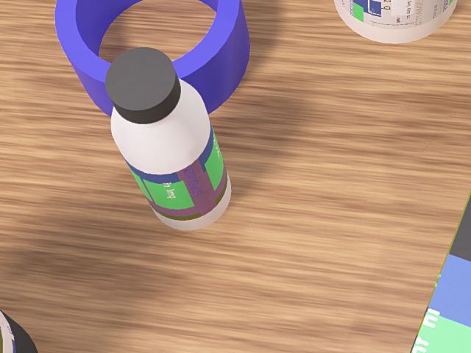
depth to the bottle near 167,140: 0.432 metres
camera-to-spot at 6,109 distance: 0.563 metres
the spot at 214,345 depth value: 0.494 metres
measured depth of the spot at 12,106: 0.563 metres
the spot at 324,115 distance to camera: 0.536 metres
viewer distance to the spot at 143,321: 0.504 metres
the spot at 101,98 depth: 0.533 metres
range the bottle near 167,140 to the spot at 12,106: 0.164 metres
